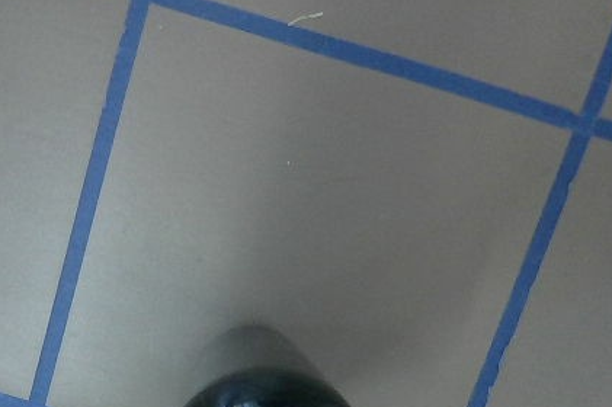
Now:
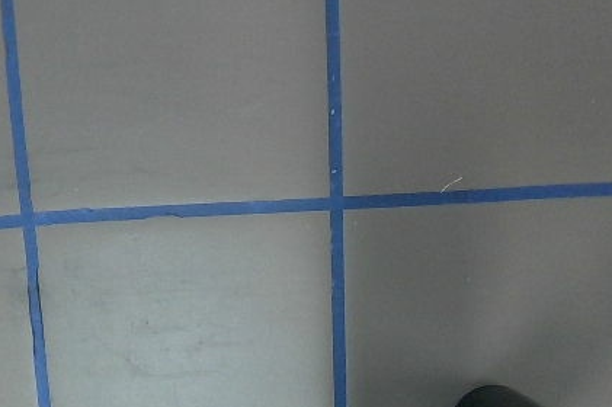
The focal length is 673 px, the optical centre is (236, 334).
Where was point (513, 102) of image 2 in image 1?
out of view
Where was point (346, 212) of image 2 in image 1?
[153, 8]
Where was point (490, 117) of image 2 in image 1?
out of view
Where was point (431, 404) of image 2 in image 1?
[187, 319]
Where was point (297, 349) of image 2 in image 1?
[30, 182]
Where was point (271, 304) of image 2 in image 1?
[11, 105]
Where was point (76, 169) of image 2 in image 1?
out of view
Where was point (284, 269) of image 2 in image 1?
[43, 60]
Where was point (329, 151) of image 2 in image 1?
out of view
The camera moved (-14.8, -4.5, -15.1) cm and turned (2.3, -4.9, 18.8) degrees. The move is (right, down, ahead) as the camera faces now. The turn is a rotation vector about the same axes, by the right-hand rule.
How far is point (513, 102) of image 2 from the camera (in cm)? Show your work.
Same point in image 1: out of view, so can't triangulate
Depth by eye ≈ 48.9 cm
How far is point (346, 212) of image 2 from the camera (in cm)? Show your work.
Same point in image 1: (153, 8)
Lens distortion: small
Corrected for the turn = (153, 8) rotated by (-2.3, 4.9, -18.8) degrees = (118, 78)
Parallax in x = 118 - 346 = -228 px
Pixels from centre = 118 - 236 = -118 px
Depth = (focal length × move right - pixels from centre × move ahead) / parallax = (673 × (-14.8) - (-118) × (-15.1)) / (-228) = (-9960.4 - 1781.8) / (-228) = -11742.2 / (-228) = 51.5 cm
